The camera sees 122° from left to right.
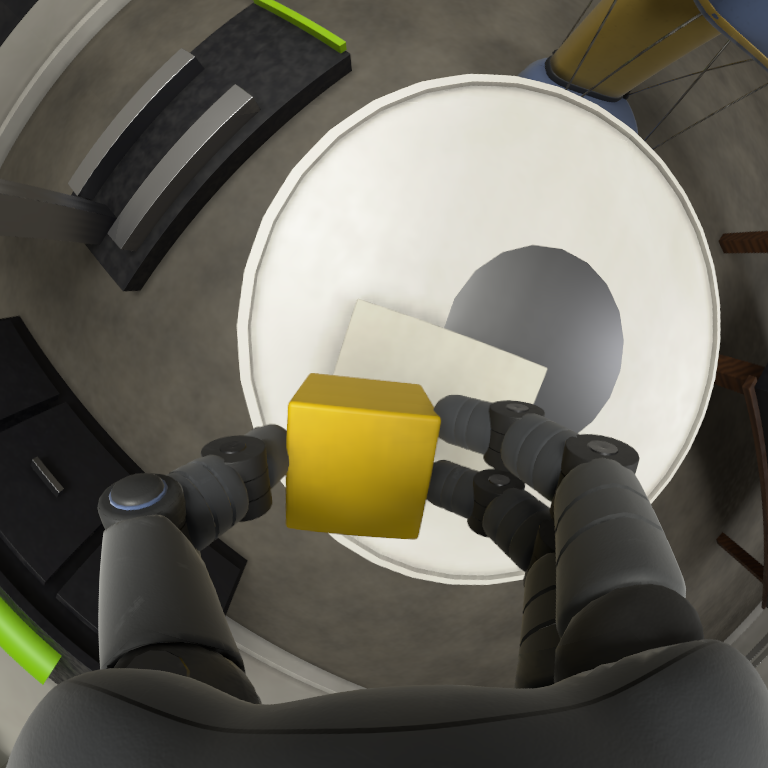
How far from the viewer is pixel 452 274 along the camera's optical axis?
527 mm

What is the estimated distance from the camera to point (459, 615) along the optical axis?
163.2 cm

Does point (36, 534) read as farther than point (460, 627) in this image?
No

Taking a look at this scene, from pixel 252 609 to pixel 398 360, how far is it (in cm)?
178.6

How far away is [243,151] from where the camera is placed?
1.014 metres

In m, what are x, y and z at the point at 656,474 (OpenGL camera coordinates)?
(0.625, -0.208, -0.641)

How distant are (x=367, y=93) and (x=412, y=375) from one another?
119.0 cm

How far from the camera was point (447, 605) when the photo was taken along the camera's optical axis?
160.5cm

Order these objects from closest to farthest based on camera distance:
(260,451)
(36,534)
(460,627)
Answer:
(260,451)
(36,534)
(460,627)

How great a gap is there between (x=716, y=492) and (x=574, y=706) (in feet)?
9.044

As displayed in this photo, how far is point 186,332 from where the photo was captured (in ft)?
4.029

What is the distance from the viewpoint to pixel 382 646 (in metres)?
1.679

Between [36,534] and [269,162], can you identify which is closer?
[36,534]

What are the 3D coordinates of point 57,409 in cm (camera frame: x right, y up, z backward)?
(-138.7, -10.8, -107.8)

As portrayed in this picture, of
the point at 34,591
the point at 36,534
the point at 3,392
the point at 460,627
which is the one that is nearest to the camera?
the point at 34,591

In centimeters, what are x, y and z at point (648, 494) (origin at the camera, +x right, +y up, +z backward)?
(61.7, -25.8, -65.3)

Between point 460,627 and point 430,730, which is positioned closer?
point 430,730

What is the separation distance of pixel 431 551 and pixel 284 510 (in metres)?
0.953

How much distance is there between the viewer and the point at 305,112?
104.6cm

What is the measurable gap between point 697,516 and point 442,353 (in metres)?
2.419

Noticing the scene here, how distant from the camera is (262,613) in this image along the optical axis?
1.587m

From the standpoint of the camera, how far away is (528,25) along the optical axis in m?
0.935

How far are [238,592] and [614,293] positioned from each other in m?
1.983
